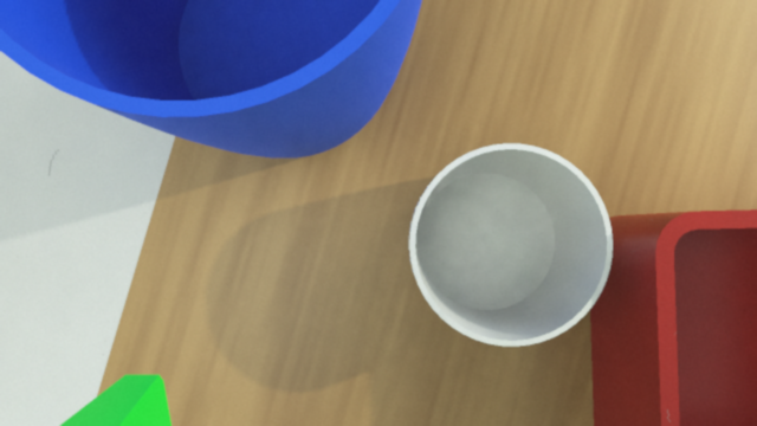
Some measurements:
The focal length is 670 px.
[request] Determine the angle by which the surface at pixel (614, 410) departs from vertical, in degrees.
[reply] 0
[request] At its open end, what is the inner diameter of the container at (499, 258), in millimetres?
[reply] 57
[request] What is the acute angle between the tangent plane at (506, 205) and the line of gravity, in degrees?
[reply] 90
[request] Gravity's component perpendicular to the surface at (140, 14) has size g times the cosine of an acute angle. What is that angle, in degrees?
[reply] 86
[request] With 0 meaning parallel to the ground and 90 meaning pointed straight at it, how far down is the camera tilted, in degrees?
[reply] 89
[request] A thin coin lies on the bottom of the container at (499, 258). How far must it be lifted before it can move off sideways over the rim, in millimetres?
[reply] 49
